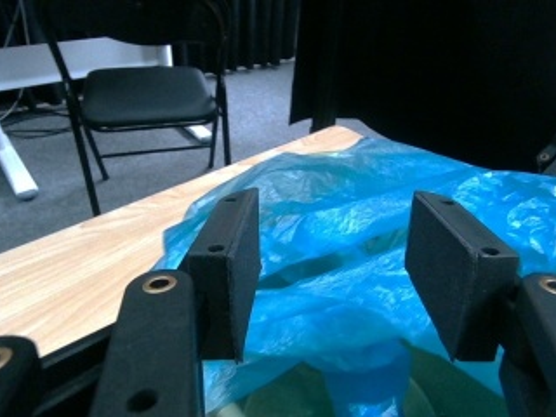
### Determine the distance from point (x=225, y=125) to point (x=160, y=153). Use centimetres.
~60.3 centimetres

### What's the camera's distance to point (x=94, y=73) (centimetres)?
~123.7 centimetres

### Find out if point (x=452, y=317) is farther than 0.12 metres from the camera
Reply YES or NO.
NO

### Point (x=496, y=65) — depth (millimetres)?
~1059 millimetres

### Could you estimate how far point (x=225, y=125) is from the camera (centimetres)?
~118.1 centimetres

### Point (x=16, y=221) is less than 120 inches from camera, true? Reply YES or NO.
YES

